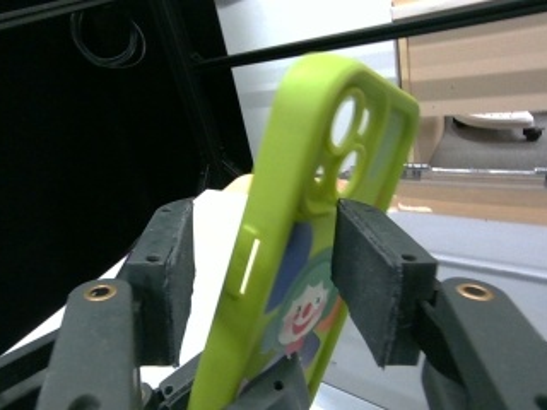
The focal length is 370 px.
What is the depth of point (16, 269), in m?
1.20
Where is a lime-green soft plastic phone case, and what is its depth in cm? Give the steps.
Position in the image: (281, 315)
Opposite edges: (259, 372), (362, 64)
Size in the image = sqrt((362 - 259)**2 + (372 - 64)**2) = 325 px
Real size ~ 9.3 cm
Depth = focal length * real size / size in the image = 370 * 9.3 / 325 = 10.6 cm
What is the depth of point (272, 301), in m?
0.10
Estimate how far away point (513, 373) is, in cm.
4.6
